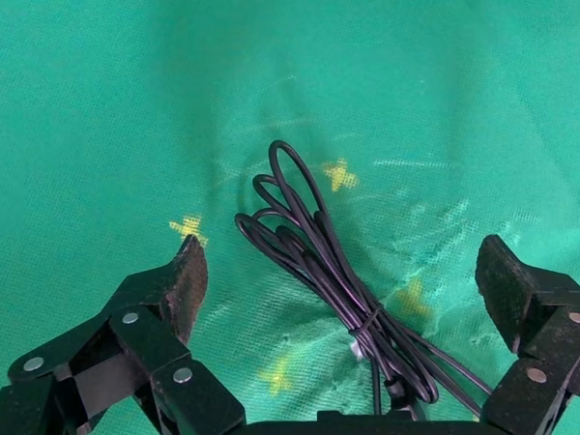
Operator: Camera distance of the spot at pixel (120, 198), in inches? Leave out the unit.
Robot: 6.9
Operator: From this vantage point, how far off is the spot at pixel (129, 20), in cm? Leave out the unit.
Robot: 18.6
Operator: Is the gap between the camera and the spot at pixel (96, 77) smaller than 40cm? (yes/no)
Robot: Yes.
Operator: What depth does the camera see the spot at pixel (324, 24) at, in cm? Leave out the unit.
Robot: 19.7
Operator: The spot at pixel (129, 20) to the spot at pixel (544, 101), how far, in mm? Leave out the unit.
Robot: 201
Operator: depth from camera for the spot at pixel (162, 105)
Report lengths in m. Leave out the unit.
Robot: 0.183
